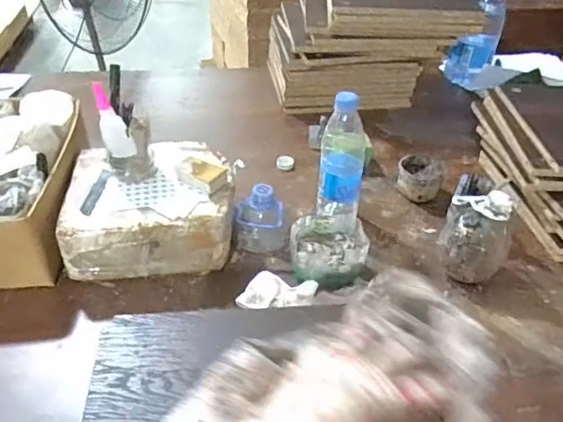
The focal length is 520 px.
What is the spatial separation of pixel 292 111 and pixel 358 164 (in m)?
0.36

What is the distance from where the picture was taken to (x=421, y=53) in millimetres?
1011

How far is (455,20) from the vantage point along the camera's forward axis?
948mm

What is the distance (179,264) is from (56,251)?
0.16 m

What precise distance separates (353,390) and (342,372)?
0.81 inches

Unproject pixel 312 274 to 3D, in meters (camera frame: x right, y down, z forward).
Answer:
(0.041, 0.085, 0.688)

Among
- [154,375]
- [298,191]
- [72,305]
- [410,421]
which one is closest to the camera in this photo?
[410,421]

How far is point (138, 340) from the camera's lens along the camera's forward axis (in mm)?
414

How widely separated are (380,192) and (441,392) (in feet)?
1.89

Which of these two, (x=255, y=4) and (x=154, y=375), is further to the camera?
(x=255, y=4)

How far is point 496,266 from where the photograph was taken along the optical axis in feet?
2.29

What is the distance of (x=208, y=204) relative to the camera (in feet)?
2.27

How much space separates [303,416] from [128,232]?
433mm

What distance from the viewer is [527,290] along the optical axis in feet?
2.32

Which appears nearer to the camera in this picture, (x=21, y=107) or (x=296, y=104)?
(x=21, y=107)

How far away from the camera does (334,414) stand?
30.1 cm

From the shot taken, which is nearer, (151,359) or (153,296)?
(151,359)

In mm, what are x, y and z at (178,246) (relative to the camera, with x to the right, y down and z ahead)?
(-138, 48, 689)

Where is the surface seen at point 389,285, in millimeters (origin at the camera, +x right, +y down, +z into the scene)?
(94, 65, 447)

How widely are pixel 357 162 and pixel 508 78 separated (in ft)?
2.01

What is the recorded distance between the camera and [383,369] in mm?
338

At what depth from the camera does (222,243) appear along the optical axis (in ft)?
2.32

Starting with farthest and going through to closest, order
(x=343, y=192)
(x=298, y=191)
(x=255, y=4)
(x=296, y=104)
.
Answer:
(x=255, y=4)
(x=296, y=104)
(x=298, y=191)
(x=343, y=192)
